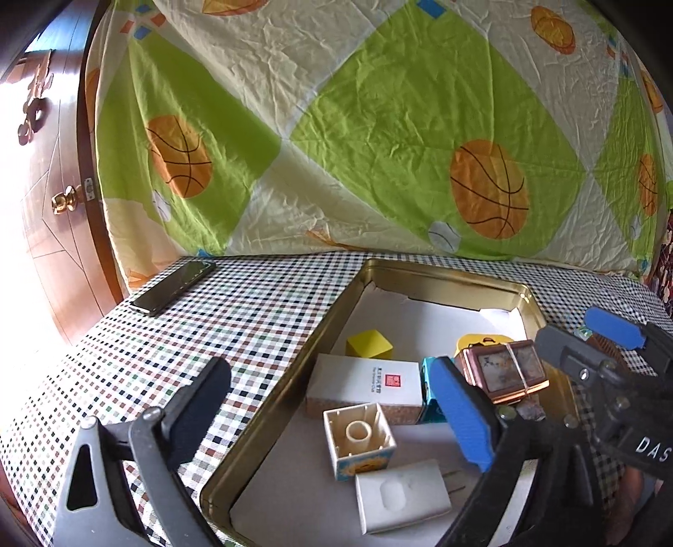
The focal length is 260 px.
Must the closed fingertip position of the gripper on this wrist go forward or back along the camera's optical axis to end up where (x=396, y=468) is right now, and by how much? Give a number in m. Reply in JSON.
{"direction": "back", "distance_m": 0.019}

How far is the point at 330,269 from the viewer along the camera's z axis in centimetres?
38.8

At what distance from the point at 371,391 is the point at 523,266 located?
41.6cm

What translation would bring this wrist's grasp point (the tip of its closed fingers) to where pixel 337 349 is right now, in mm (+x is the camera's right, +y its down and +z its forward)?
(8, 20, 93)

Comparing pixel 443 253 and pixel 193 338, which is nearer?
pixel 193 338

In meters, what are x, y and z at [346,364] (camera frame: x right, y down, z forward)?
(0.013, 0.055, 0.179)

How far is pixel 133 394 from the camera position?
178 millimetres

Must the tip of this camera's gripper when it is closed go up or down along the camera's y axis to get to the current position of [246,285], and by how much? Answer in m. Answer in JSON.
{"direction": "up", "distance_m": 0.037}

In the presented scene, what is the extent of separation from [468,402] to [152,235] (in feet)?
1.91

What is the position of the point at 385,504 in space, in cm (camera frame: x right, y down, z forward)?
(2.8, 10.8, 9.2)

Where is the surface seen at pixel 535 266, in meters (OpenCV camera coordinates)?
(0.397, -0.042, 0.375)

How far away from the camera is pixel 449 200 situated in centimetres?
33.8

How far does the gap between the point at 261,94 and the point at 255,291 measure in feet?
0.96

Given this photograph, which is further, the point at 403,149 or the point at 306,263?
the point at 306,263

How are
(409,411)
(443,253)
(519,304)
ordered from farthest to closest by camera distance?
1. (443,253)
2. (519,304)
3. (409,411)

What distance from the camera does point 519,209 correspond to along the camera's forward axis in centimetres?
31.8

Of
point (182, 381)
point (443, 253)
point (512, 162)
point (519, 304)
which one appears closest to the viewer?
point (182, 381)

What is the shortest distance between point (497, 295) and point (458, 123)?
0.791ft

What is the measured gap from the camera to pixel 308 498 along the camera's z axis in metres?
0.11

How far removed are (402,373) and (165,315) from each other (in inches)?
11.72

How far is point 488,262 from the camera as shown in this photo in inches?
15.58

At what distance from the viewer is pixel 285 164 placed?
36.1 centimetres

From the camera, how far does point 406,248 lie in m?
0.42

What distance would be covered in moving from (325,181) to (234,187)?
0.483 feet

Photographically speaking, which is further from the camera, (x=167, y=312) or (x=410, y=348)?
(x=167, y=312)

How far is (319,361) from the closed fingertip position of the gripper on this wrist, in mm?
55

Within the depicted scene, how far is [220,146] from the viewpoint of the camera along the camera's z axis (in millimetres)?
336
